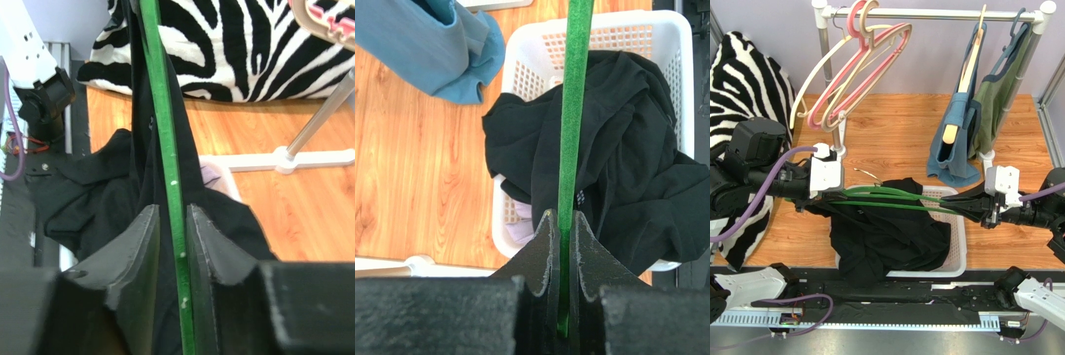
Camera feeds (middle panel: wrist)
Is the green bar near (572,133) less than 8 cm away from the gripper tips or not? yes
